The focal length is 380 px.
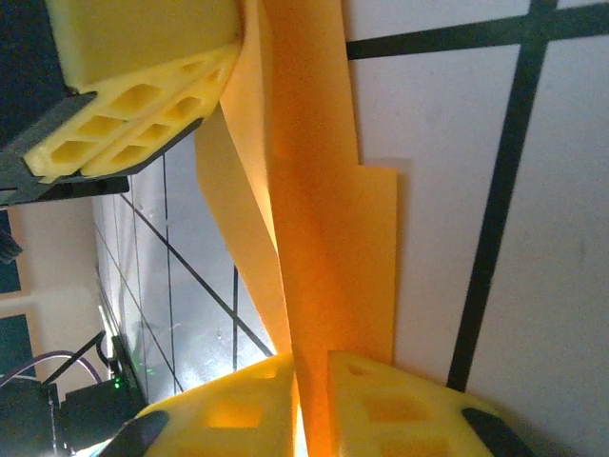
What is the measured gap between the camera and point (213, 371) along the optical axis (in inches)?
7.68

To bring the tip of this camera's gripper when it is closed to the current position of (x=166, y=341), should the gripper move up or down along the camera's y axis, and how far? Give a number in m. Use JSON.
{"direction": "down", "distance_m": 0.046}

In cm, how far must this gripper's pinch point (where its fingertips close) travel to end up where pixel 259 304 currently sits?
4.5

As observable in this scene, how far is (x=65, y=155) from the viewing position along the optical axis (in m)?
0.093

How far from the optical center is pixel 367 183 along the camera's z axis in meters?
0.084

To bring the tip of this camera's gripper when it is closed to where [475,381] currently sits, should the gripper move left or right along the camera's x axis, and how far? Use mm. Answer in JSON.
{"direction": "right", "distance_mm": 30}

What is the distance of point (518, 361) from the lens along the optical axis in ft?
0.205

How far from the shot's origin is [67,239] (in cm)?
62.5

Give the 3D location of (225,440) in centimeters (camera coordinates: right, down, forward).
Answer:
(-1.2, 3.2, 5.8)

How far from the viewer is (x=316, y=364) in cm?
9.2

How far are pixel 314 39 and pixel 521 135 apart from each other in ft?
0.177

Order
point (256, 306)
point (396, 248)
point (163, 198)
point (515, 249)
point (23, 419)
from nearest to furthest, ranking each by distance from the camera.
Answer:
point (515, 249), point (396, 248), point (256, 306), point (163, 198), point (23, 419)

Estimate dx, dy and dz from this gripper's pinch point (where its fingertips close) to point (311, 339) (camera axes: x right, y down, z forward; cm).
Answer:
(0.0, -0.8, -0.1)

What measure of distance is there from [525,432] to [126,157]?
0.120 metres

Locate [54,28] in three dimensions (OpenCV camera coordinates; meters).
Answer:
(-0.047, -0.038, 0.070)

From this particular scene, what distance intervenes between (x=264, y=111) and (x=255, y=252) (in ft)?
0.173

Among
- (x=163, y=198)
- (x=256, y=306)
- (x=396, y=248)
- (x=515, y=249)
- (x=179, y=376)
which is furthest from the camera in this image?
(x=179, y=376)

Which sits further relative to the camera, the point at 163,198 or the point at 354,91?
the point at 163,198

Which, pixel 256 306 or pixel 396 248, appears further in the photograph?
pixel 256 306

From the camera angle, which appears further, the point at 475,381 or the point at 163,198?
the point at 163,198

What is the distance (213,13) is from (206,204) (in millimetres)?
101

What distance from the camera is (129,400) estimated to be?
1.354 feet

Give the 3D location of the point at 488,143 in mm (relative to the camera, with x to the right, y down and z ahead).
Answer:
(31, -15, 62)

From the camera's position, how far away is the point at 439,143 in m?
0.070

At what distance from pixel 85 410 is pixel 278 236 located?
41.5 centimetres

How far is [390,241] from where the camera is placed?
0.081m
